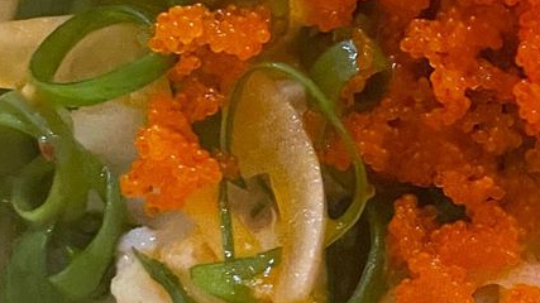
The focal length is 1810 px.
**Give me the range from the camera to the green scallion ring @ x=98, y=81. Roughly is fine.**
~19 cm

